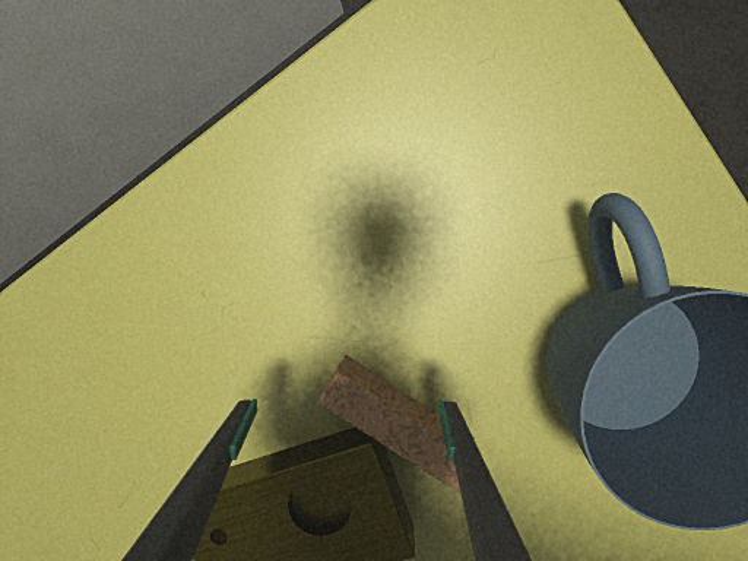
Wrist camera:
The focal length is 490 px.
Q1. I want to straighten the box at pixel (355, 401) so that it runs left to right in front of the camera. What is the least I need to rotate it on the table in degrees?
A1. 33°

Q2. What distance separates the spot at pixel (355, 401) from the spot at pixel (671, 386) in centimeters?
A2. 15.5 cm

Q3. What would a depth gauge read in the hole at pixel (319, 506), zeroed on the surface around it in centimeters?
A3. 0.7 cm

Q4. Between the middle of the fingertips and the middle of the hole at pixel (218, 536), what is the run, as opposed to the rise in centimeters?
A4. 11.1 cm

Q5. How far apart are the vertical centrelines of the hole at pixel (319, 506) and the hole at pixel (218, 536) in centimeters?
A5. 5.3 cm

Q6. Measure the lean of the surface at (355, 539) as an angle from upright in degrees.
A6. 90°

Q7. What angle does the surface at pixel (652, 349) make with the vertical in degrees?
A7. 90°

